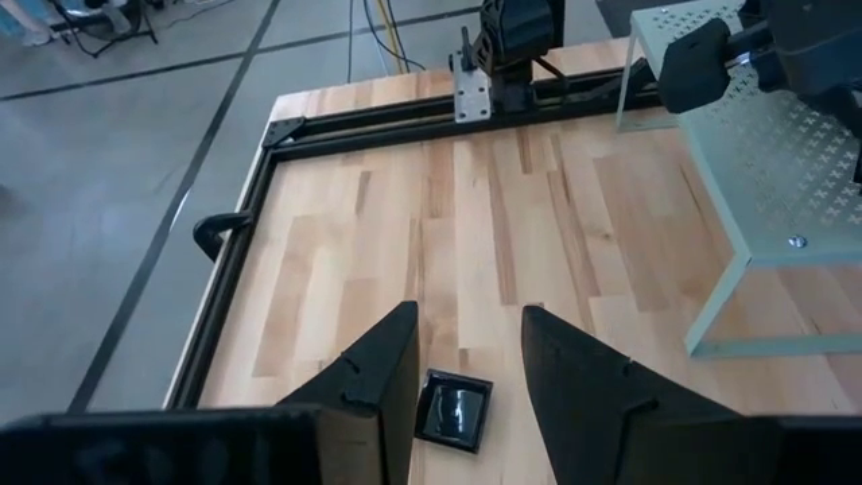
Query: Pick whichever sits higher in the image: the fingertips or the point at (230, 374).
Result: the fingertips
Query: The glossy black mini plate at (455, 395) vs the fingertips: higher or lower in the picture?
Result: lower
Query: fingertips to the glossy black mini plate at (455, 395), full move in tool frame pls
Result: 8mm to the right, 205mm down, 227mm forward
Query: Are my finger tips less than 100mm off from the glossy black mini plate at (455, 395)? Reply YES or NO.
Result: NO
